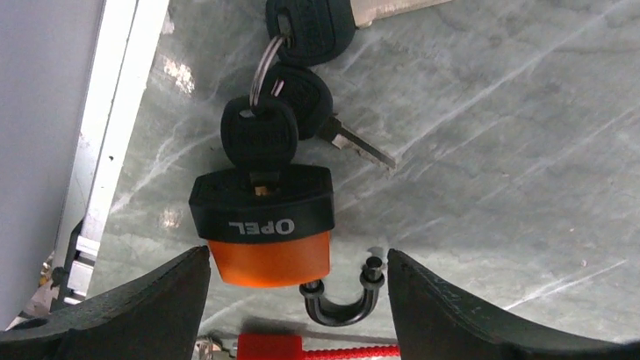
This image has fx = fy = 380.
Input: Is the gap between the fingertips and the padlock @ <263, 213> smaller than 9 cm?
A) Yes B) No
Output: A) Yes
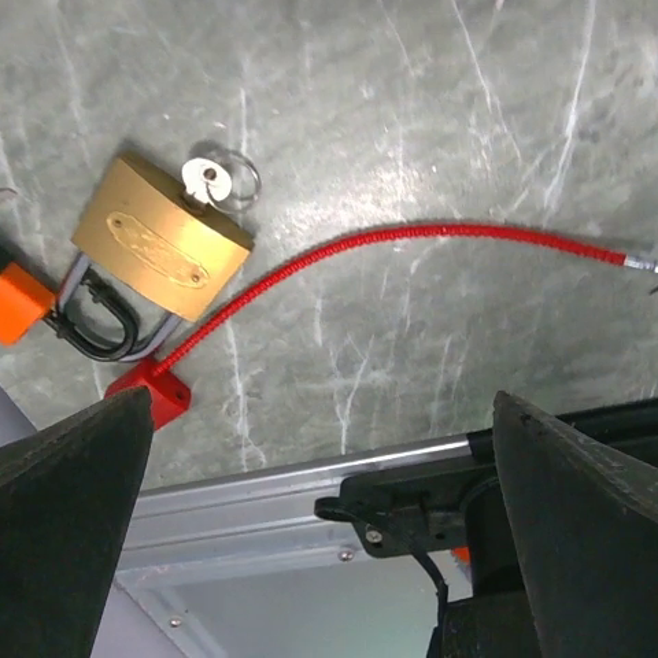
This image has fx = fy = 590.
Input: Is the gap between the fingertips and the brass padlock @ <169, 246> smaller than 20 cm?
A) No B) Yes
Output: B) Yes
